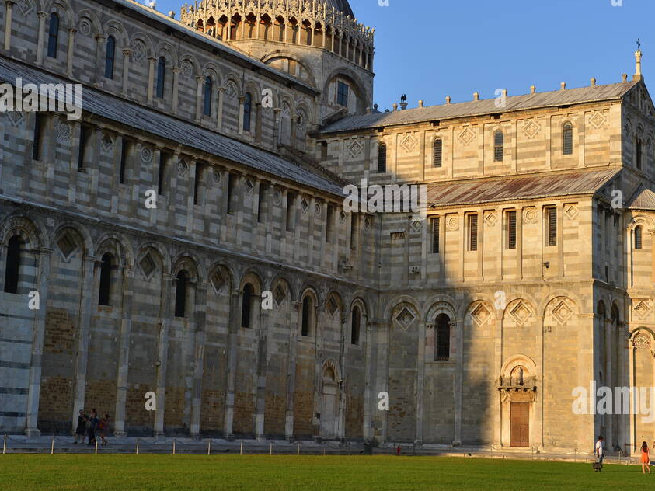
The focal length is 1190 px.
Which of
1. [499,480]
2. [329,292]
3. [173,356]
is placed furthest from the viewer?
[329,292]

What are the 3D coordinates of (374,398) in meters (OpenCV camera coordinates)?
(2.40, 7.86, 61.02)

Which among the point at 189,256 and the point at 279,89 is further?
the point at 279,89

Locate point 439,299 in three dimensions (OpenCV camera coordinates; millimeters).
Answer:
(5716, 2760, 60382)

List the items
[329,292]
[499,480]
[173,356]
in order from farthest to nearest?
1. [329,292]
2. [173,356]
3. [499,480]

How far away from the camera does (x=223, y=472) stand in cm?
2853

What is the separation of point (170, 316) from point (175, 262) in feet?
7.28

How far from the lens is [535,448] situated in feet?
182

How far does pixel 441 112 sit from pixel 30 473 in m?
45.1

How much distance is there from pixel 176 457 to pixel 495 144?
31479 mm

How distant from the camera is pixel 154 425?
47383 millimetres

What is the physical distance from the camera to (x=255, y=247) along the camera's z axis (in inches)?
2108

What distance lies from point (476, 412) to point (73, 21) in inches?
1048

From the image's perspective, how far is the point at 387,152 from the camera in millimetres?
66562

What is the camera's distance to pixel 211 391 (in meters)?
50.8

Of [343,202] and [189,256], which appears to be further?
[343,202]

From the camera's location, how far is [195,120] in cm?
6028

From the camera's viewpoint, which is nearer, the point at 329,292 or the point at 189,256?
the point at 189,256

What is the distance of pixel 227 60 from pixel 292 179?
10.3 meters

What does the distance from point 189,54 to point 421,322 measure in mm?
18050

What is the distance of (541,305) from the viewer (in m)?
57.1

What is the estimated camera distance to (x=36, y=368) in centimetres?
4198

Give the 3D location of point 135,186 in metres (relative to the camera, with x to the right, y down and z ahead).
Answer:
(-7.57, -2.35, 47.25)
